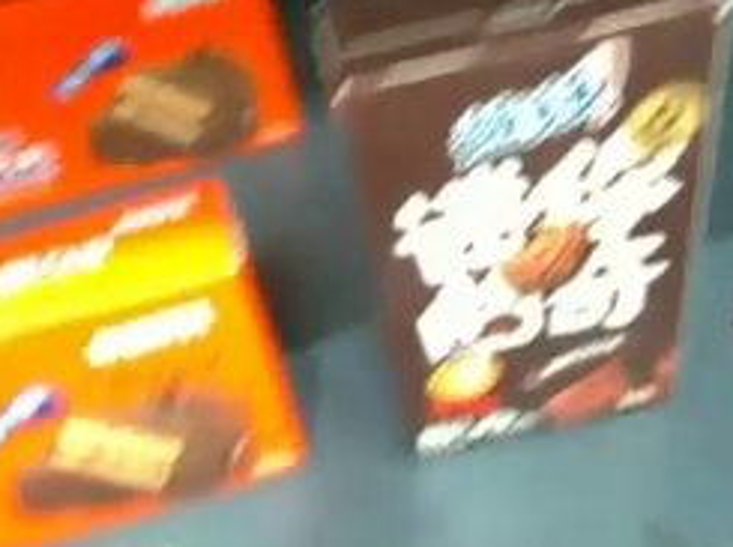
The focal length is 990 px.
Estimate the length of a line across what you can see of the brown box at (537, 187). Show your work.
Physical size ≈ 9.0 cm
Endpoints: (367, 227), (714, 147)
Apparent size = √((714 - 367)² + (227 - 147)²) = 356 px
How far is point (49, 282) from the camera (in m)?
0.270
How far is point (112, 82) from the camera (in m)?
0.423
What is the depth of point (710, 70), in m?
0.230
